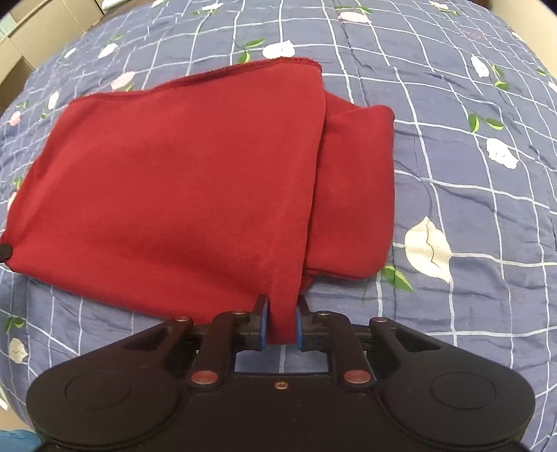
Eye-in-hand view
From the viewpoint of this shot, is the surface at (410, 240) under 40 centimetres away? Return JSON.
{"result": true}
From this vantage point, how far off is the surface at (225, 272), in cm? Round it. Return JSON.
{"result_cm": 17}
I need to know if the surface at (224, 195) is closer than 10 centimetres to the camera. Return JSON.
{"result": false}
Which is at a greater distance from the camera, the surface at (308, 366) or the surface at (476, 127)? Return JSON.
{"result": "surface at (476, 127)"}
